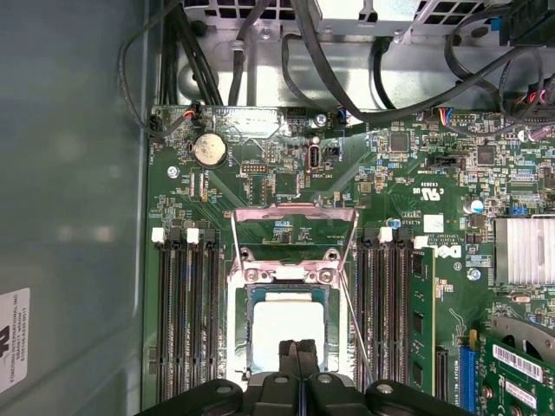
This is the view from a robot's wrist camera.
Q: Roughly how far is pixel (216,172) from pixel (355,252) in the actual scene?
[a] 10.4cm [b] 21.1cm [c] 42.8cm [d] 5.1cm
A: a
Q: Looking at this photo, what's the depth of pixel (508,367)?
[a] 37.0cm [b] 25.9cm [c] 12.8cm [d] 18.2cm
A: d
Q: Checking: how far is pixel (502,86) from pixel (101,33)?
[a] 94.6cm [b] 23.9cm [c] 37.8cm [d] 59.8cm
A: b
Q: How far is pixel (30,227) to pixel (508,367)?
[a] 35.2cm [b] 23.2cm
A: b
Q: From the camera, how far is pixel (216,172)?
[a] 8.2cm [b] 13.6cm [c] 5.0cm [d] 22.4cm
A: d
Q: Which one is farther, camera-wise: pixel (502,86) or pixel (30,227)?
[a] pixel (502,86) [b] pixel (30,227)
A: a
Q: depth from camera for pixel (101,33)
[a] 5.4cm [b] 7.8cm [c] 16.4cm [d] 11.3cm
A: c
